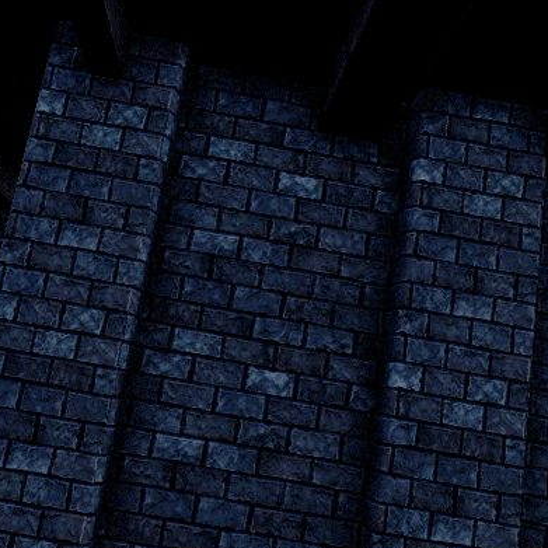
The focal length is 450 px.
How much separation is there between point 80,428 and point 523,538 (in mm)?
3131

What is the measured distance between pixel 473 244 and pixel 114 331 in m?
2.59

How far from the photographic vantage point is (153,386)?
2.99 m

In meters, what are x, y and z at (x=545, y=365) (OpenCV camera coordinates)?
(1.96, 0.69, 3.53)

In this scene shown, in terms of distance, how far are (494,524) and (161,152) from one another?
3369 millimetres

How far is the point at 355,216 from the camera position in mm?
3587

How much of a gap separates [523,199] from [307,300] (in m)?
1.71

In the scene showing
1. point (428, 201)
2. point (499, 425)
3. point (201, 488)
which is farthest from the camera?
point (428, 201)

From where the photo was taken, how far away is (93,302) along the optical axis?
9.47 feet

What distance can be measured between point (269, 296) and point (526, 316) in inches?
70.1

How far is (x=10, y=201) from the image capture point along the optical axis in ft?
19.2

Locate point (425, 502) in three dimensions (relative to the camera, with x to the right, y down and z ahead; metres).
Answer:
(0.98, 1.50, 2.91)

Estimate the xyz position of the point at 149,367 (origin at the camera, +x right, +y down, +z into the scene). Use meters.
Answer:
(-0.89, 0.66, 3.02)

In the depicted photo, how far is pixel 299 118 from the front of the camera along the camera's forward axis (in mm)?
3726

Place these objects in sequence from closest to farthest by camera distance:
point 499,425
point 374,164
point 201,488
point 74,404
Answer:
point 74,404, point 201,488, point 499,425, point 374,164

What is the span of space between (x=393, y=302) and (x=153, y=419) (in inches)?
74.4

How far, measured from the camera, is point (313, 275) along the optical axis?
3.41 metres

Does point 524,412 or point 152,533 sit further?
point 524,412

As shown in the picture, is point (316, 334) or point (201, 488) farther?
point (316, 334)

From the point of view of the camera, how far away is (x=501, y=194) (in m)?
3.60

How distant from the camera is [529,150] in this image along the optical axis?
373cm

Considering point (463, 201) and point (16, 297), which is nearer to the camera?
point (16, 297)

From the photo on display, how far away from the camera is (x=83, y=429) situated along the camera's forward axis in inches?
105
